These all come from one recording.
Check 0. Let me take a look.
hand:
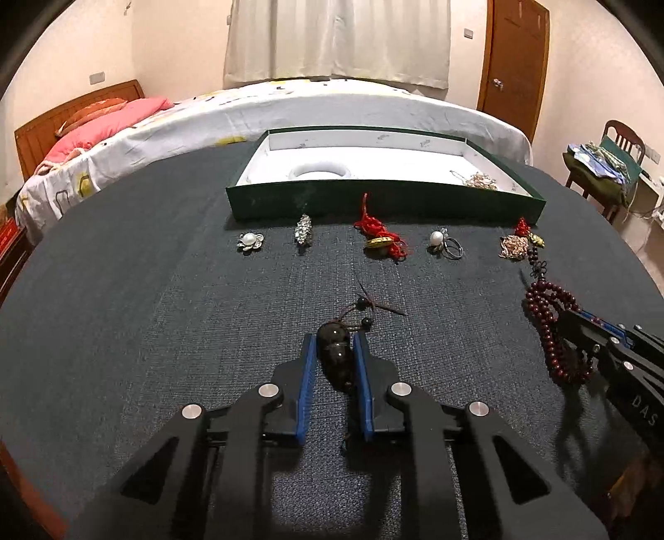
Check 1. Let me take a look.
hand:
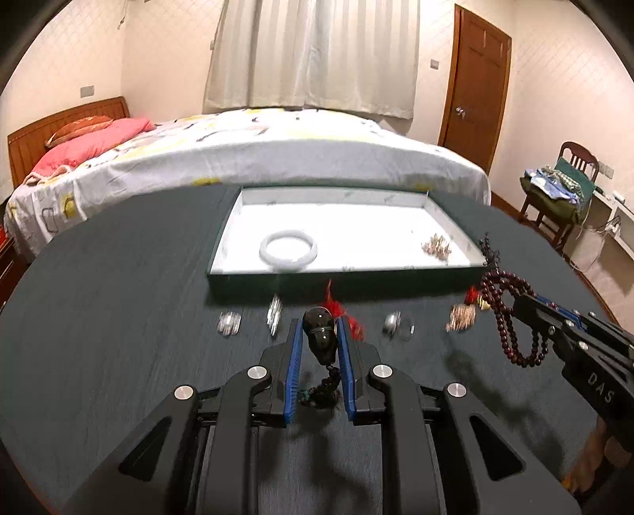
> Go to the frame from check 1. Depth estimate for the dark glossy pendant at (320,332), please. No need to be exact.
~11 cm
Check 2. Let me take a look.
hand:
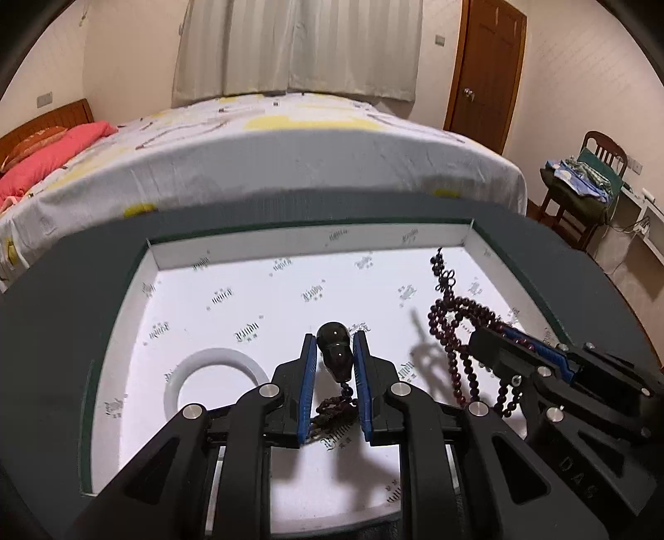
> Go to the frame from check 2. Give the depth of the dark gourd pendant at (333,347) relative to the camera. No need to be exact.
~13 cm
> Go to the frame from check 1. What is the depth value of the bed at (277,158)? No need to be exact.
~53 cm
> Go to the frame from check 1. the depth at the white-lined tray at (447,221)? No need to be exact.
~34 cm
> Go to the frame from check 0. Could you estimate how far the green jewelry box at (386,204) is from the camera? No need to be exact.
~20 cm
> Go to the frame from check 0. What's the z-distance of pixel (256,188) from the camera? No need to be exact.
~18 cm
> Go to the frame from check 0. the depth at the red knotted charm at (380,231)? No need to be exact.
~19 cm
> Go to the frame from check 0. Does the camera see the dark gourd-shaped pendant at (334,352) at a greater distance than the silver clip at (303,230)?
no
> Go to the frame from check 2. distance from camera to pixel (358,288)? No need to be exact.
~20 cm
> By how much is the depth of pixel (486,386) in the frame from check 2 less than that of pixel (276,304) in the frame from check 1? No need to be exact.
7 cm
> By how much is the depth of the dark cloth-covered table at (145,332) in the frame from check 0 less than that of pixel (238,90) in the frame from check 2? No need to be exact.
106 cm
